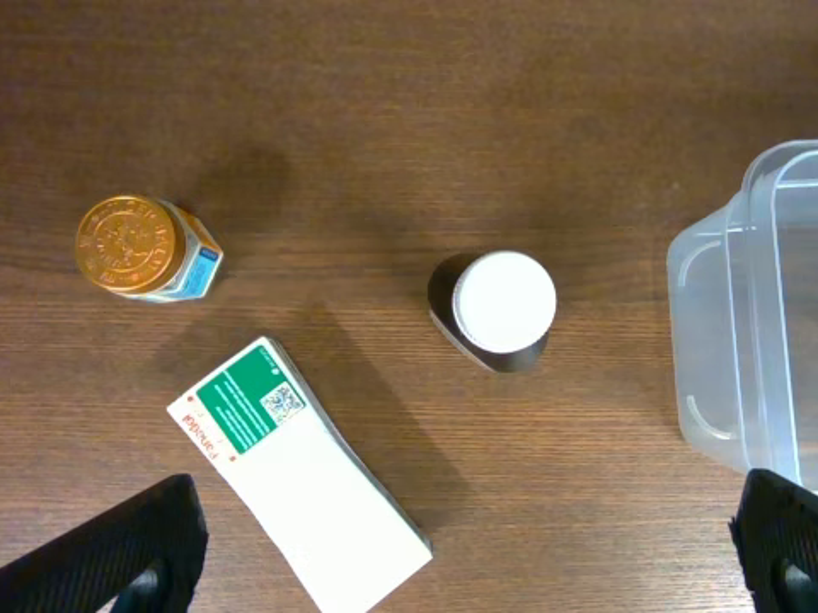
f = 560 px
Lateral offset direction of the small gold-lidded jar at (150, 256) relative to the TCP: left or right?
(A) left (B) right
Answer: (A)
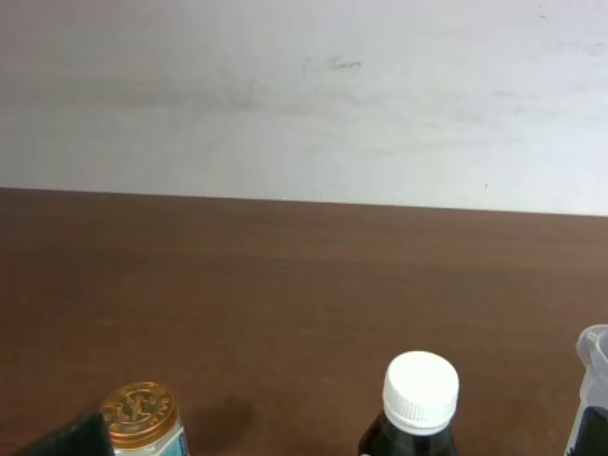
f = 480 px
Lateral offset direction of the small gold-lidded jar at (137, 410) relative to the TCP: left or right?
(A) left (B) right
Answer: (A)
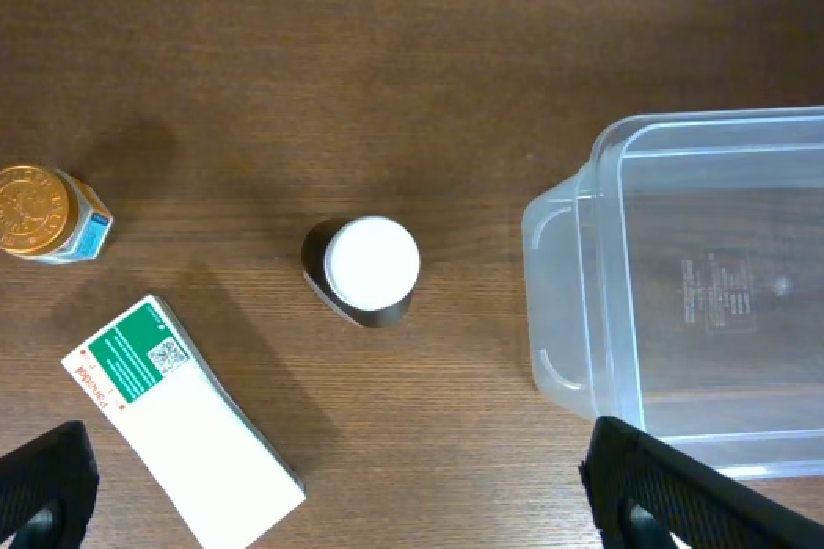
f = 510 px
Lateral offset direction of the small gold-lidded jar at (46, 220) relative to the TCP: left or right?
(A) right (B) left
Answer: (B)
